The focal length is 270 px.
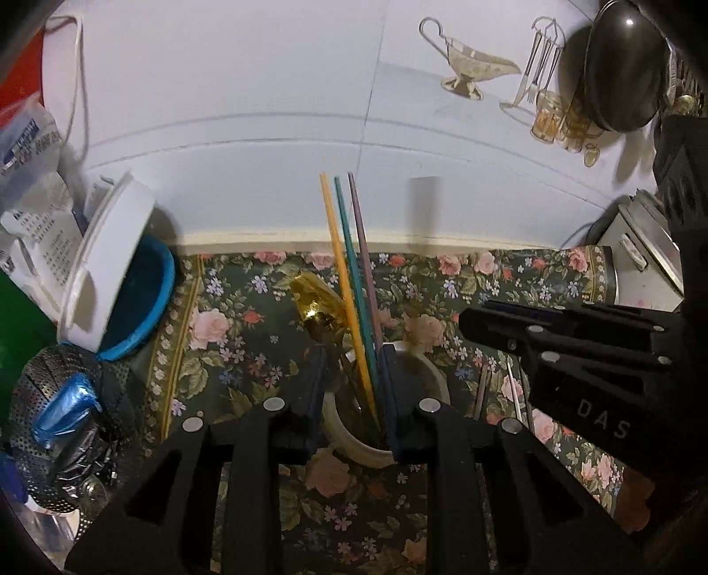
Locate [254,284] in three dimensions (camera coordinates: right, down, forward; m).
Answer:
(-0.130, -0.001, 0.338)

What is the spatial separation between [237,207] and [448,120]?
0.889 feet

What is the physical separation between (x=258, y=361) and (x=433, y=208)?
0.963 ft

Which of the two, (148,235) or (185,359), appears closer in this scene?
(185,359)

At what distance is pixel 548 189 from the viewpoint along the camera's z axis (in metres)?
0.34

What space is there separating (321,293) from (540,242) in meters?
0.47

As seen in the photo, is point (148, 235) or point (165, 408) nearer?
point (165, 408)

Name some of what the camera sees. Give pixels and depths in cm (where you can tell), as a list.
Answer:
- metal strainer [57,398]
- gold spoon [316,305]: 17.3 cm
- floral cloth [248,362]: 26.8 cm
- white utensil cup [425,376]
- white appliance [641,266]
- white lid [110,283]

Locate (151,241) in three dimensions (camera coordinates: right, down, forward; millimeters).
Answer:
(-271, -59, 285)

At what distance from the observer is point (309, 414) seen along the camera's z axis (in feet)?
0.25

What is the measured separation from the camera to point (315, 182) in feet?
0.98

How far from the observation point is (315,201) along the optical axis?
0.32 m

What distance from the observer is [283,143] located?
25.5cm

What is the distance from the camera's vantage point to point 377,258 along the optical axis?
37.9 cm

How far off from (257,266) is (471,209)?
12.37 inches

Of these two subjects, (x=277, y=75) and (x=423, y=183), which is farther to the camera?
(x=423, y=183)

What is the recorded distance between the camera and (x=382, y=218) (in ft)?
1.17

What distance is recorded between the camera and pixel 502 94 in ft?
0.74
